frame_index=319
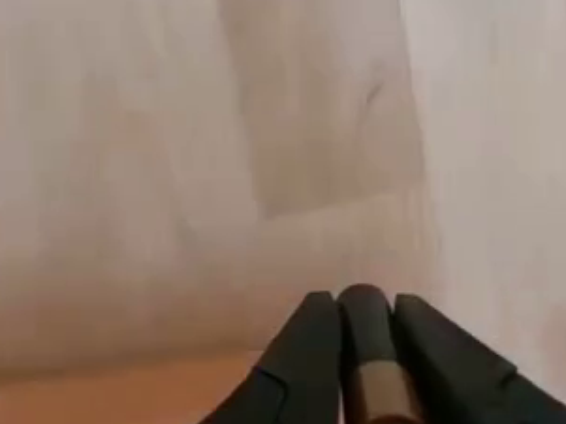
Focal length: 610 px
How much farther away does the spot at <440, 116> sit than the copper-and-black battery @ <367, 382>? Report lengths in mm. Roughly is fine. 100
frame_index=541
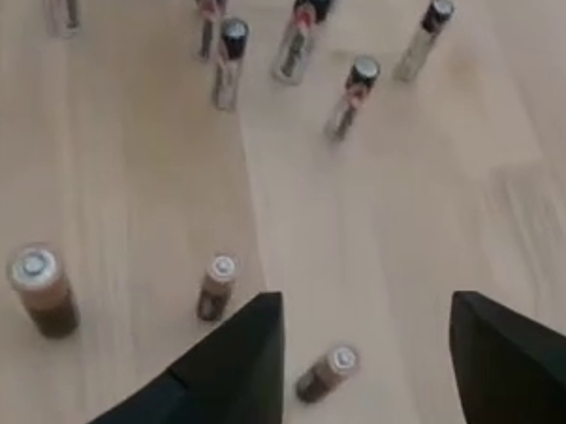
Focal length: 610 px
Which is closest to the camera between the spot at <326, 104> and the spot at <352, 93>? spot at <352, 93>
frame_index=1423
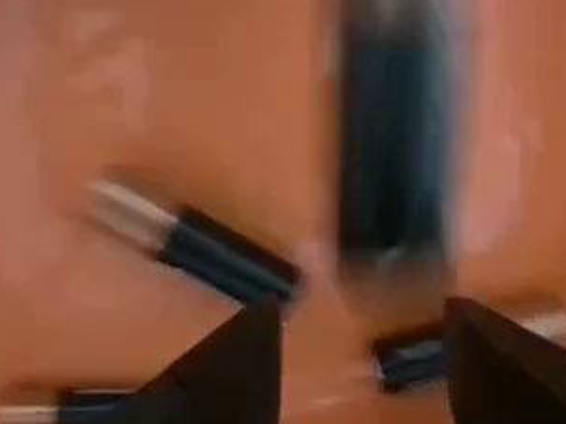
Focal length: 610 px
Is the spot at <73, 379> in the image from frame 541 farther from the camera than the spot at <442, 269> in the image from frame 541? No
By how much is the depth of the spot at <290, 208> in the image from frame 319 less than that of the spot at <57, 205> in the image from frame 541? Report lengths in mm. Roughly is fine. 43
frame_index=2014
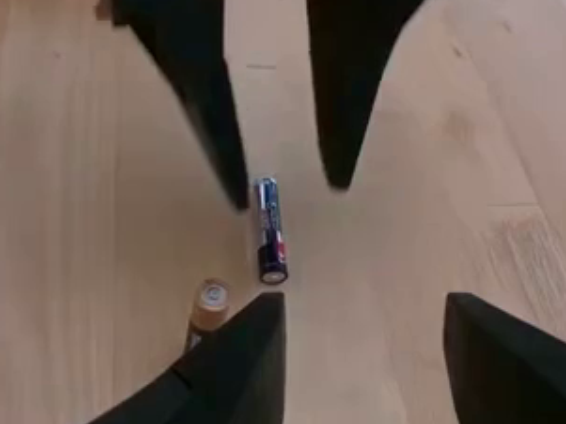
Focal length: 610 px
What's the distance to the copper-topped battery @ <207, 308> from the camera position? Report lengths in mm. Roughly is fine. 164
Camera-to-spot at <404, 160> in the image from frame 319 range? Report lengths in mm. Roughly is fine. 177
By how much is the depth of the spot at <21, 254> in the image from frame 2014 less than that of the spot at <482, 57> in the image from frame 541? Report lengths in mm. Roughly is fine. 91
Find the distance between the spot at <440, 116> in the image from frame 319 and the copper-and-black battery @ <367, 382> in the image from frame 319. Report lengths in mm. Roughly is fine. 117
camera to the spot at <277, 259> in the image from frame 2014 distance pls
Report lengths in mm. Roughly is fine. 215
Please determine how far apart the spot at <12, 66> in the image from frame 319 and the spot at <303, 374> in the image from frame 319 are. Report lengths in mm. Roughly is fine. 132
